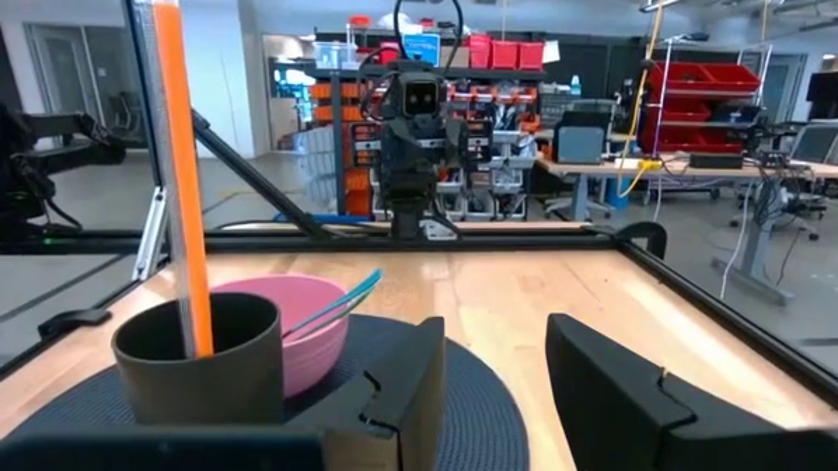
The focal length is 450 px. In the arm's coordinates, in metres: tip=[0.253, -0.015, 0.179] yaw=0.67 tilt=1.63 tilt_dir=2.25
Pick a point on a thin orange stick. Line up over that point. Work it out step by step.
Thin orange stick: at (198, 282)
Spot straight below the gripper: below the image
Error right in the image ≈ -0.115 m
Error up in the image ≈ 0.074 m
Image right, in the arm's axes = (cos(yaw), sin(yaw)) = (cos(0.67), sin(0.67)) = (0.784, 0.621)
Image up, in the arm's axes = (-sin(yaw), cos(yaw)) = (-0.621, 0.784)
Move = error right · image right + error up · image up = -0.115 · (0.784, 0.621) + 0.074 · (-0.621, 0.784) = (-0.136, -0.013) m
New position = tip + move = (0.253, -0.015) + (-0.136, -0.013) = (0.117, -0.028) m
Distance to move = √((-0.136)² + (-0.013)²) = 0.137 m
Already lined up (within 0.02 m)? 0.137 ≥ 0.02, so no
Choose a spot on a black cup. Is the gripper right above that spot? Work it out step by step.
Black cup: at (222, 387)
Spot straight below the gripper: below the image
Error right in the image ≈ -0.116 m
Error up in the image ≈ 0.082 m
Image right, in the arm's axes = (cos(yaw), sin(yaw)) = (cos(0.67), sin(0.67)) = (0.784, 0.621)
Image up, in the arm's axes = (-sin(yaw), cos(yaw)) = (-0.621, 0.784)
Move = error right · image right + error up · image up = -0.116 · (0.784, 0.621) + 0.082 · (-0.621, 0.784) = (-0.142, -0.008) m
New position = tip + move = (0.253, -0.015) + (-0.142, -0.008) = (0.111, -0.023) m
Distance to move = √((-0.142)² + (-0.008)²) = 0.142 m
Lined up (within 0.02 m)? 0.142 ≥ 0.02, so no
